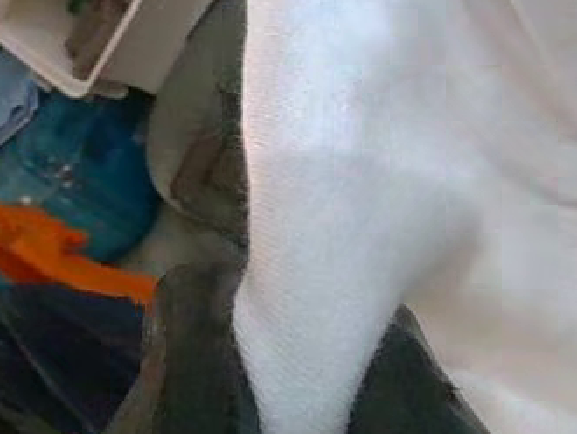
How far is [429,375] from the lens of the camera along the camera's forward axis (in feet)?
0.211

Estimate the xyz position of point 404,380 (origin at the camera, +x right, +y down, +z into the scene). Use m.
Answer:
(0.010, 0.015, 0.063)

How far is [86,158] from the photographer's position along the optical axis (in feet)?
3.474

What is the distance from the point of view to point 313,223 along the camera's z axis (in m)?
0.066

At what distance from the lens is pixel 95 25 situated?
41.36 inches

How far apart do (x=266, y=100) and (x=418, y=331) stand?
0.028 meters

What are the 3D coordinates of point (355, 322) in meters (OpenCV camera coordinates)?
(0.006, 0.010, 0.065)

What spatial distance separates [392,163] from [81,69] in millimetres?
1059

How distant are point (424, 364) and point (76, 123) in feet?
3.516

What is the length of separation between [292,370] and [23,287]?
0.615 metres

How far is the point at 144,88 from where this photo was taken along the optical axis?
1.120m

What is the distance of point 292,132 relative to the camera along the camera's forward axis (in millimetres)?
70

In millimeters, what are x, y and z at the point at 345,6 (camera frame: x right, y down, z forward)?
(6, -24, 84)

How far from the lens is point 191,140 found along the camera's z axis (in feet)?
3.131

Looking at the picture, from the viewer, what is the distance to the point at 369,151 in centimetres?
7.5

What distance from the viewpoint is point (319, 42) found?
0.078 meters

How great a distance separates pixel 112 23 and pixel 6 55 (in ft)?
1.013

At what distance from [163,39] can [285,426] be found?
1.064 meters
